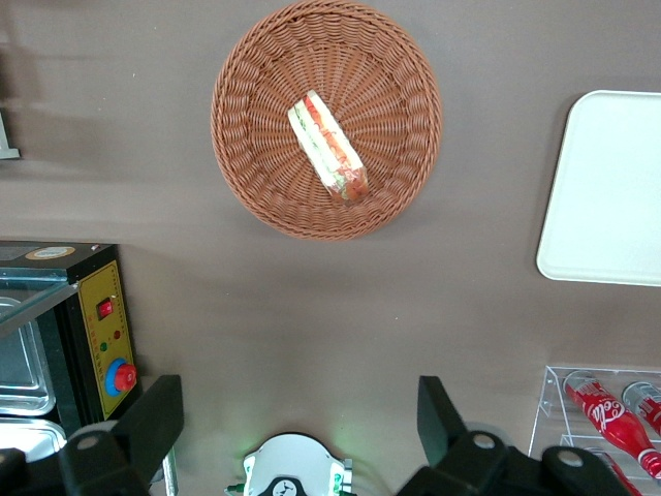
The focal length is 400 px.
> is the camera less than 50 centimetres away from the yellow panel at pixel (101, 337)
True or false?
false
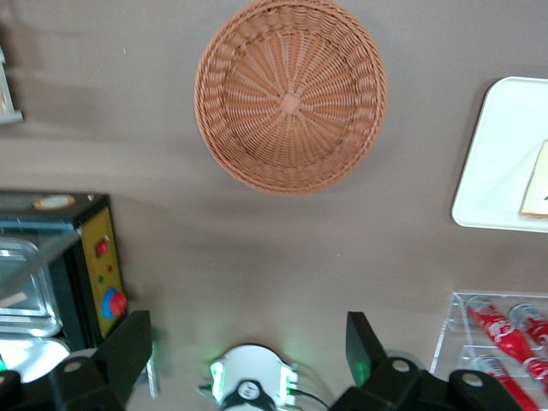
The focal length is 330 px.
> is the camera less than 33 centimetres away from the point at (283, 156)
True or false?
false
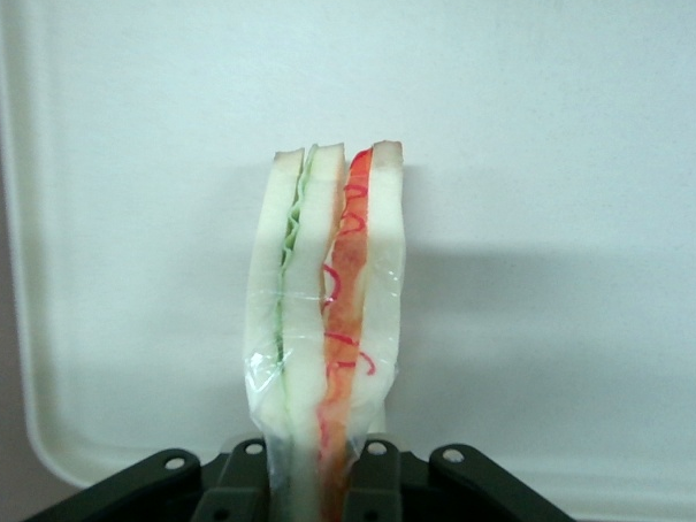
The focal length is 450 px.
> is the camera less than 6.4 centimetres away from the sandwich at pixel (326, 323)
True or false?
false
